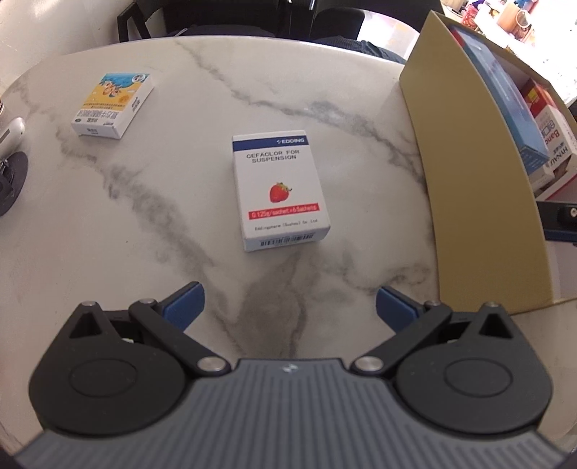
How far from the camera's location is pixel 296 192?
183 mm

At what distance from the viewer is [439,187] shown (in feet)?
0.692

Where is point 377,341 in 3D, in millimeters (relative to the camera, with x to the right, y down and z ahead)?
(66, 89, 182)

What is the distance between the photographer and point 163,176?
208mm

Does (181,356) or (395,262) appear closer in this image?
(181,356)

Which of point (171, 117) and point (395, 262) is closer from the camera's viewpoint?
point (395, 262)

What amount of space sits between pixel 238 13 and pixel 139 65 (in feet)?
2.445

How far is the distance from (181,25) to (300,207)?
41.64 inches

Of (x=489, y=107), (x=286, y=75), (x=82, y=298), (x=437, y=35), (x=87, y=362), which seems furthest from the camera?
(x=286, y=75)

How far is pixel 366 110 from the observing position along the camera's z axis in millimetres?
261

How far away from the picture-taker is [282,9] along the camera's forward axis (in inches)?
22.22

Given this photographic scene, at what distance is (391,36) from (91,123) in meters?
2.253

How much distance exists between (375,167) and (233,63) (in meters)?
0.199

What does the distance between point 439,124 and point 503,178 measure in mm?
99

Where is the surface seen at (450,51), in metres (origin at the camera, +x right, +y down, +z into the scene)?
(0.144, -0.154, 0.172)

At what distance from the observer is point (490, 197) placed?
142 millimetres

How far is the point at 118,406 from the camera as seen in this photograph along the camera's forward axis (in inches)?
1.55

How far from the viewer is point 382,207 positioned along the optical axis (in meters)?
0.222

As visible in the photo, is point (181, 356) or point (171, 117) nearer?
point (181, 356)

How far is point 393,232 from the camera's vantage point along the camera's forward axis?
0.215 metres

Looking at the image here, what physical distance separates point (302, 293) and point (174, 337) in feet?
0.417

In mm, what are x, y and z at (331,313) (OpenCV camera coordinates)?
(31, 66, 186)

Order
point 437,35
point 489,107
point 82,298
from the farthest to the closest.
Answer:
1. point 437,35
2. point 82,298
3. point 489,107
